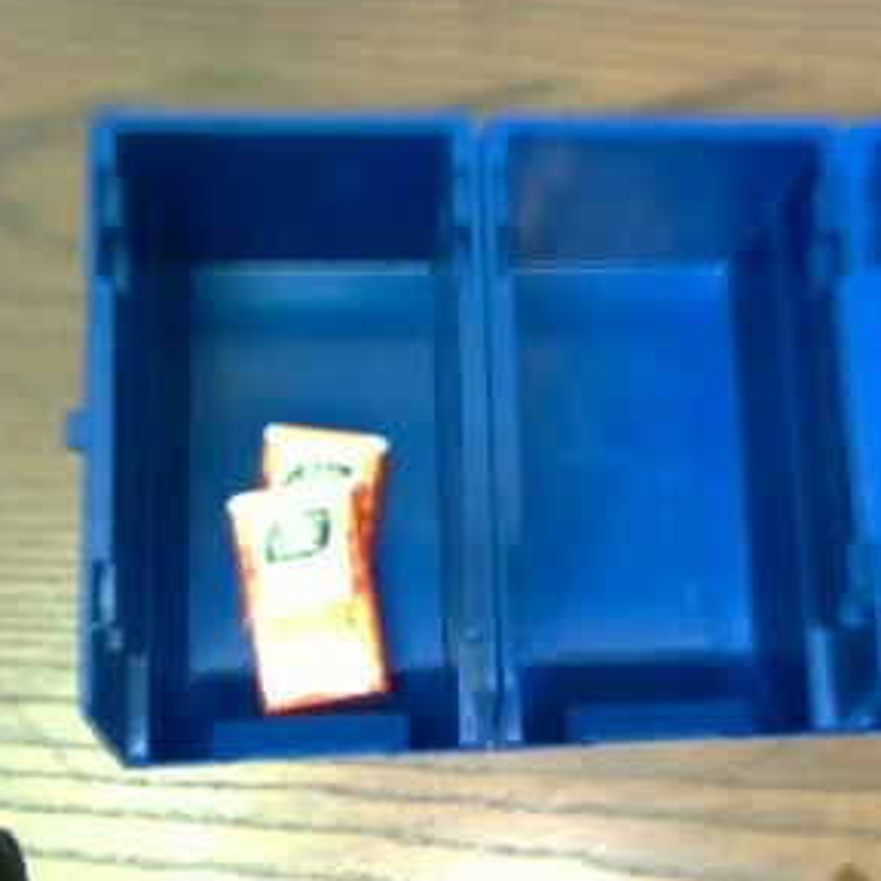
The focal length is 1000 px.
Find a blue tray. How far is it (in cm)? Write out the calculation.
Location: (646, 717)
Edge pixels: (642, 120), (670, 734)
Span in the image = √((670 − 642)² + (734 − 120)²) = 615 px
Actual span ≈ 17.1 cm
Distance from the camera = focal length × actual span ÷ span in the image = 1000 × 17.1 ÷ 615 = 27.8 cm
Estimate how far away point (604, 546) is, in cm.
32.6
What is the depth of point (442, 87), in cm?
34.7
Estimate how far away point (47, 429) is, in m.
0.319
